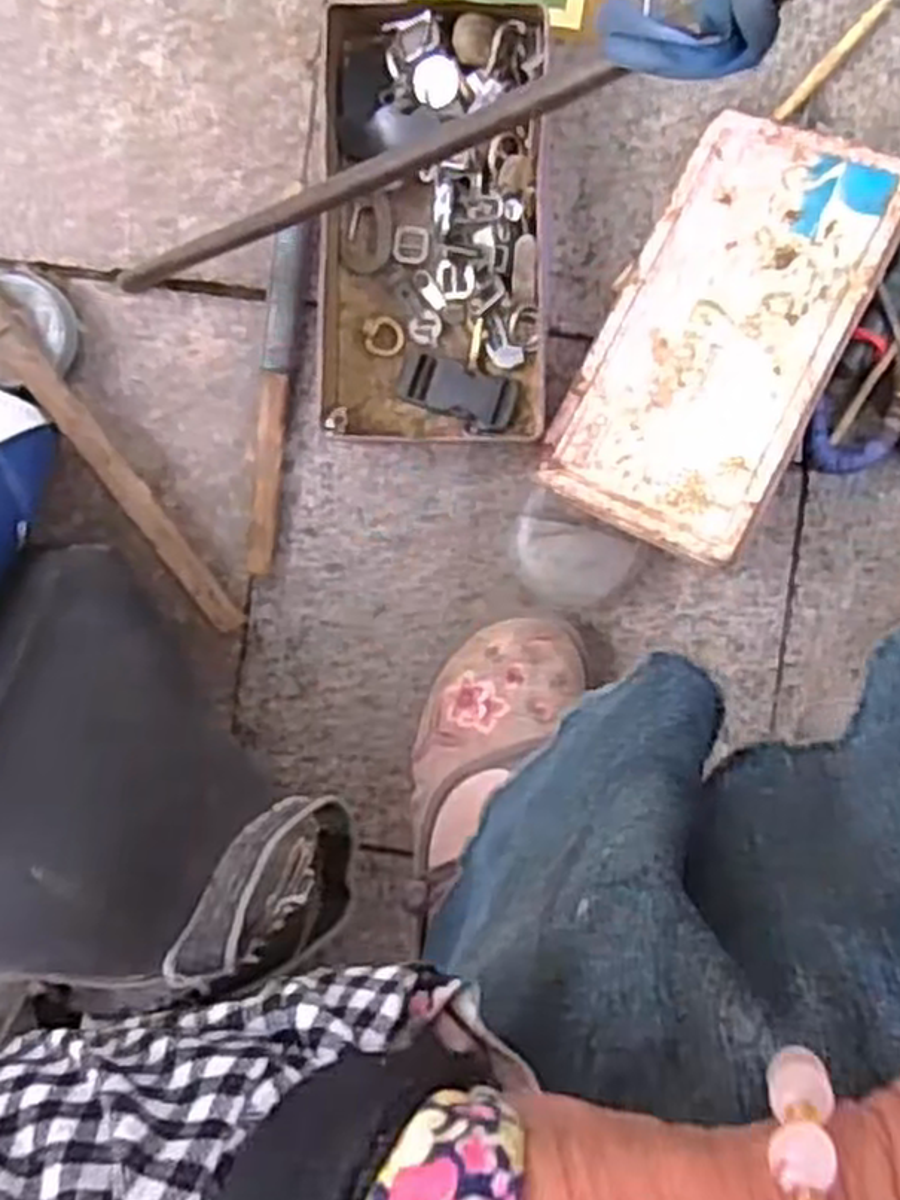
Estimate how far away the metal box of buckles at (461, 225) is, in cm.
57.4
